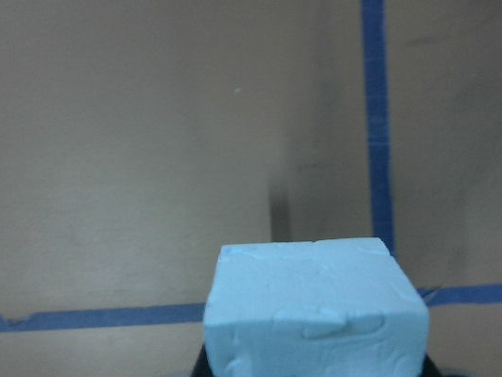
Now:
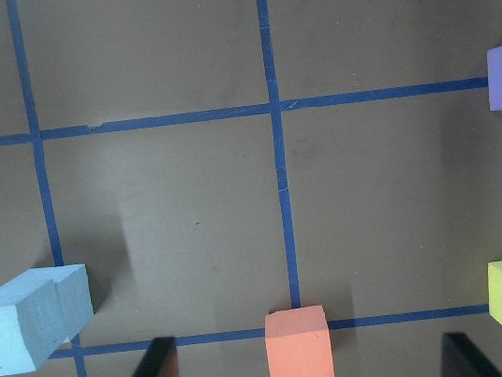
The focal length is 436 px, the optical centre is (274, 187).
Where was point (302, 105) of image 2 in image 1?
[441, 301]
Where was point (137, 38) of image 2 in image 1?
[100, 151]
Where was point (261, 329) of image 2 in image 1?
out of view
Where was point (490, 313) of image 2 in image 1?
out of view
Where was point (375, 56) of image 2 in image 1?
out of view
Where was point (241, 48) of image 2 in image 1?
[323, 182]
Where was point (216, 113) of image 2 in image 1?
hidden
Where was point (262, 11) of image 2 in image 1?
[377, 108]
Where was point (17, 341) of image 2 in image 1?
out of view
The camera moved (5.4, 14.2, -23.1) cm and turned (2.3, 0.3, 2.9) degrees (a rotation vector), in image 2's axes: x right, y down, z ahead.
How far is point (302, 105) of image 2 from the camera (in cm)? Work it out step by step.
In image 1: (441, 301)
Lens distortion: small
Corrected for the turn = (441, 301) rotated by (-2.3, -0.3, -2.9) degrees = (446, 311)
Shift in y = 311 - 105 = 206 px
Pixels from centre = 311 - 187 = 124 px
Depth = (focal length * move down - pixels from centre * move ahead) / shift = (436 * 14.2 - 124 * (-23.1)) / 206 = (6191.2 - (-2864.4)) / 206 = 9055.6 / 206 = 44.0 cm
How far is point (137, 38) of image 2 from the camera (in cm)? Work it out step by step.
In image 1: (100, 151)
Lens distortion: small
Corrected for the turn = (100, 151) rotated by (-2.3, -0.3, -2.9) degrees = (97, 177)
Shift in y = 177 - 38 = 139 px
Pixels from centre = 177 - 187 = -10 px
Depth = (focal length * move down - pixels from centre * move ahead) / shift = (436 * 14.2 - (-10) * (-23.1)) / 139 = (6191.2 - 231) / 139 = 5960.2 / 139 = 42.9 cm
